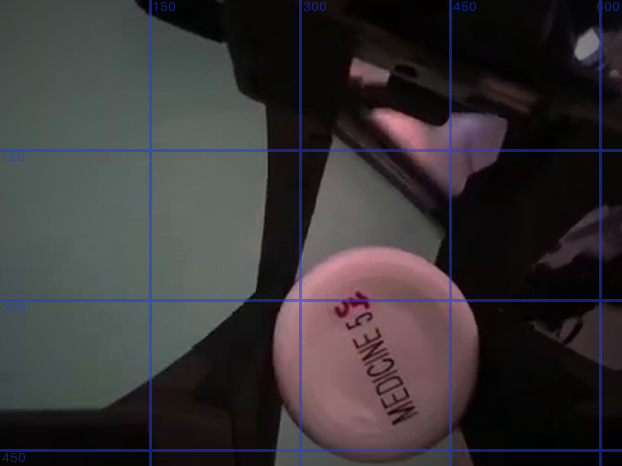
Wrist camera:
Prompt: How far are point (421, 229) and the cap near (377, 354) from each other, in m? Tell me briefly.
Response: Around 0.456 m, point to point.

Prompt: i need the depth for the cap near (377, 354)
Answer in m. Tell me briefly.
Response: It's about 0.079 m away.

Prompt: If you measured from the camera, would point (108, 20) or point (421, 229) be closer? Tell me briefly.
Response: That's point (108, 20).

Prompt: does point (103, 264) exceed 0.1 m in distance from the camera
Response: yep

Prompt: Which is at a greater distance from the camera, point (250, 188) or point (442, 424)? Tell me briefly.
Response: Point (250, 188) is the more distant one.

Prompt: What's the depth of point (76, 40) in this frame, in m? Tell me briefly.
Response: It's roughly 0.309 m from the lens.

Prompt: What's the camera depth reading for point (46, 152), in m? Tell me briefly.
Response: It's about 0.264 m away.

